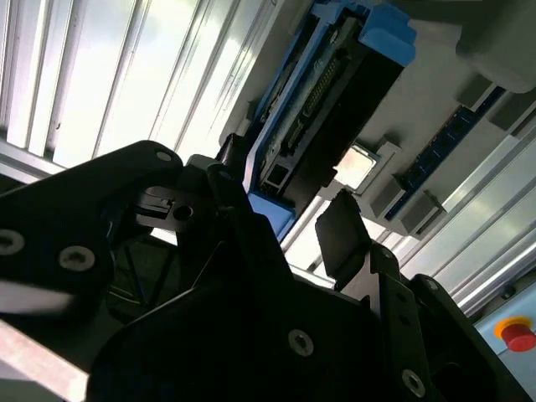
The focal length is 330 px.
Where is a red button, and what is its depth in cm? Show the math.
Pixel: (520, 339)
Opposite edges: (506, 345), (530, 330)
Size in the image = √((530 - 506)² + (345 - 330)²) = 28 px
Physical size ≈ 2.7 cm
Depth = focal length · physical size / size in the image = 330 · 2.7 / 28 = 31.8 cm
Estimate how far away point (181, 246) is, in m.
0.102
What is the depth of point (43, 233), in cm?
6.3
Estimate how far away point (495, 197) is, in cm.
31.0
